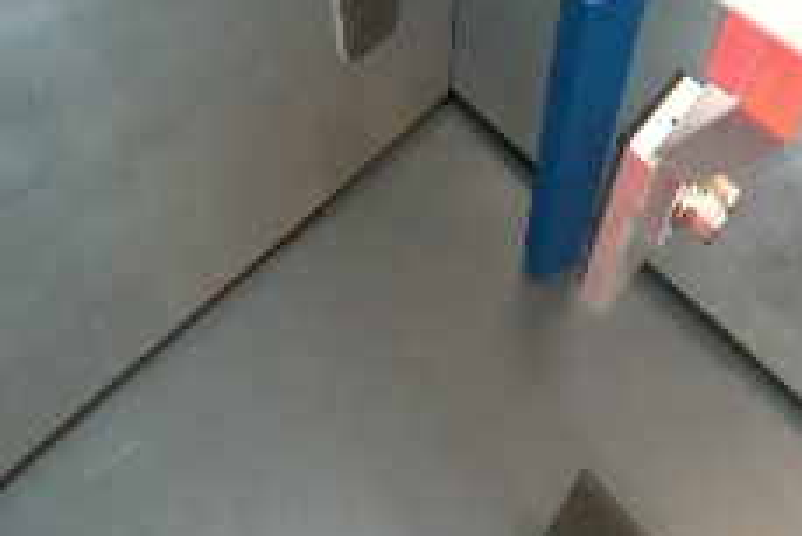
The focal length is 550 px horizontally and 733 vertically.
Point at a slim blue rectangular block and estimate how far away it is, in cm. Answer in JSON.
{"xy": [586, 113], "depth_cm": 26.4}
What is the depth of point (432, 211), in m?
0.369
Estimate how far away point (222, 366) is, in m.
0.316
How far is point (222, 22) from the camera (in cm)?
32.4
